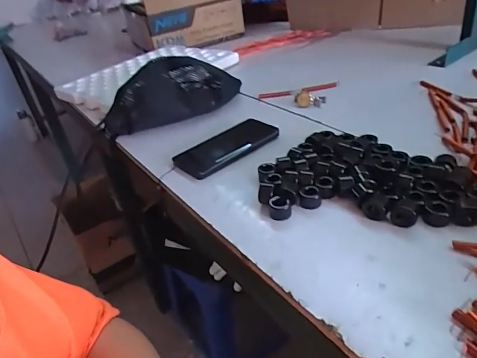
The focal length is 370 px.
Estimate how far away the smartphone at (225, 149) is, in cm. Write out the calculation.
Opposite edges: (182, 170), (272, 125)
Actual size across the view ≈ 16.0 cm
Apparent size = sqrt((272 - 182)^2 + (170 - 125)^2) = 101 px
Distance from the camera = focal length * actual size / apparent size = 370 * 16.0 / 101 = 58.6 cm
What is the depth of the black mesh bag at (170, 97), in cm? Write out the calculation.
Opposite edges: (99, 124), (240, 86)
Actual size across the view ≈ 28.4 cm
Apparent size = sqrt((240 - 99)^2 + (124 - 86)^2) = 146 px
Distance from the camera = focal length * actual size / apparent size = 370 * 28.4 / 146 = 72.0 cm
